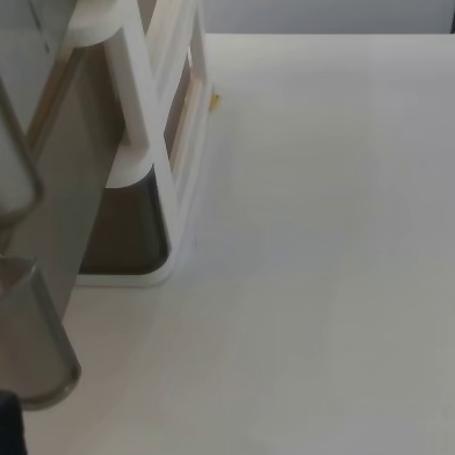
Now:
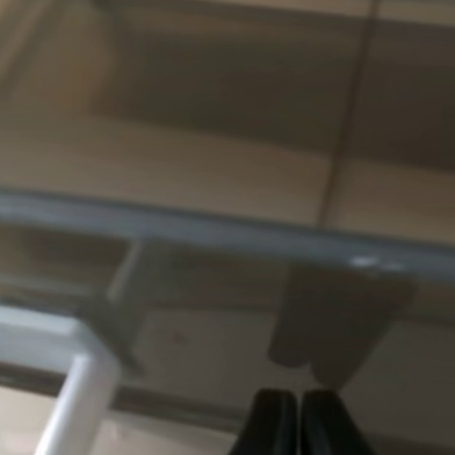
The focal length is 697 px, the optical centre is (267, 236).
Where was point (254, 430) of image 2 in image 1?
on the gripper
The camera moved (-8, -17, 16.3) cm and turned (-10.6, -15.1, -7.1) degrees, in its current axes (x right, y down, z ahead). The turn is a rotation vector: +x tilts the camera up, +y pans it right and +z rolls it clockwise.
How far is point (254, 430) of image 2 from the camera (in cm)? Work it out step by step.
Match in image 1: it moves with the camera, so can't triangulate
Depth by eye ≈ 9.9 cm
